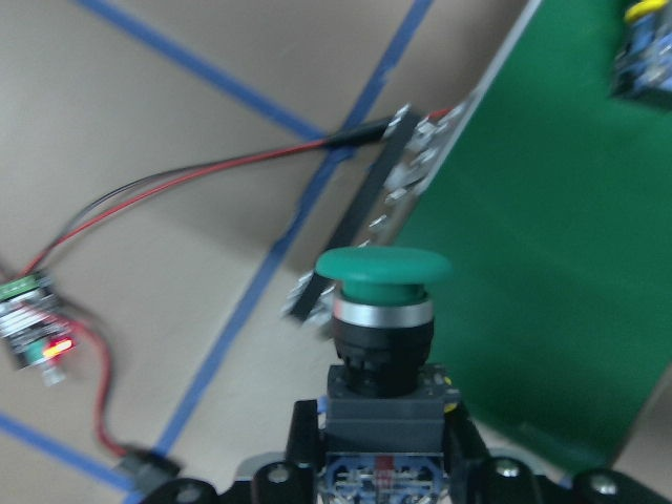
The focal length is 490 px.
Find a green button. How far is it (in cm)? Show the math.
Position in the image: (379, 275)
Endpoints: (322, 276), (447, 276)
Span in the image = 447 - 322 = 125 px
True span ≈ 3.4 cm
Depth = focal length * true span / span in the image = 490 * 3.4 / 125 = 13.3 cm
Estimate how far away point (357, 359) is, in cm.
13.1
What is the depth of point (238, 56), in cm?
28.1
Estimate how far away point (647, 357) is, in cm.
22.7
